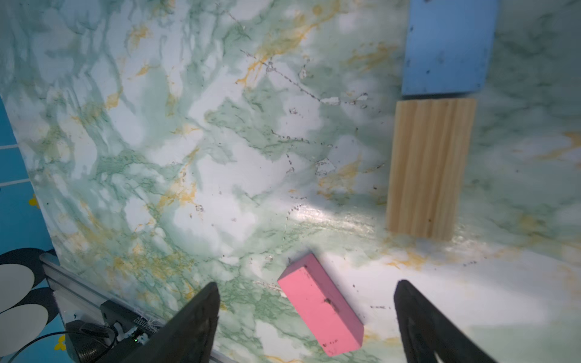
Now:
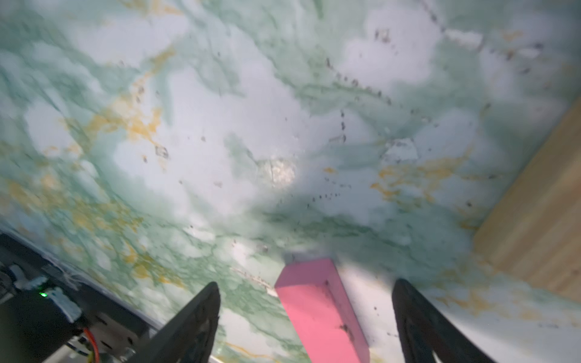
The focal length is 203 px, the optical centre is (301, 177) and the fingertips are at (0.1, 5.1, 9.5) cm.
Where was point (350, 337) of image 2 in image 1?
[334, 308]
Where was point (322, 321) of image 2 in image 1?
[312, 299]
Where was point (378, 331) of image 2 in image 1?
[363, 307]
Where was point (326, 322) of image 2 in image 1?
[315, 299]
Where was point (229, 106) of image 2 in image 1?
[230, 169]
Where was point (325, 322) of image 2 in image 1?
[314, 300]
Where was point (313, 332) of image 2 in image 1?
[310, 312]
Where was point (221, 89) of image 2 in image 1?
[224, 161]
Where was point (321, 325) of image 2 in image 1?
[313, 304]
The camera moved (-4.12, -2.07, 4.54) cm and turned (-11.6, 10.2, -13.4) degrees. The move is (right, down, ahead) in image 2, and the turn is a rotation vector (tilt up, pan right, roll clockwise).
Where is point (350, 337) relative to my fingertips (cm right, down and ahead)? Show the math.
In image 1: (334, 308)
Lens distortion: small
Corrected for the turn = (334, 308) rotated by (11.6, -10.2, 13.4) degrees = (273, 256)
Disparity in y = 256 - 337 = -81 px
Pixels from centre = 256 - 177 = 79 px
Depth = (focal length * move down - pixels from centre * move ahead) / disparity = (203 * (-2.07) - 79 * 4.54) / (-81) = (-420.21 - 358.66) / (-81) = -778.87 / (-81) = 9.6 cm
Right of the camera ≈ 2.3 cm
Down from the camera ≈ 7.1 cm
From the fingertips = (right, down, depth) - fingertips = (2.3, 7.1, 9.6) - (0.1, 5.1, 9.5) = (2.2, 2.0, 0.1) cm
Between the fingers? no
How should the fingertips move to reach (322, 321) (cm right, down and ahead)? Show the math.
In image 1: (312, 299)
Lens distortion: small
Corrected for the turn = (312, 299) rotated by (11.6, -10.2, 13.4) degrees = (255, 246)
Disparity in y = 246 - 321 = -75 px
Pixels from centre = 246 - 177 = 69 px
Depth = (focal length * move down - pixels from centre * move ahead) / disparity = (203 * (-2.07) - 69 * 4.54) / (-75) = (-420.21 - 313.26) / (-75) = -733.47 / (-75) = 9.8 cm
Right of the camera ≈ 1.0 cm
Down from the camera ≈ 6.5 cm
From the fingertips = (right, down, depth) - fingertips = (1.0, 6.5, 9.8) - (0.1, 5.1, 9.5) = (0.9, 1.4, 0.3) cm
Between the fingers? maybe
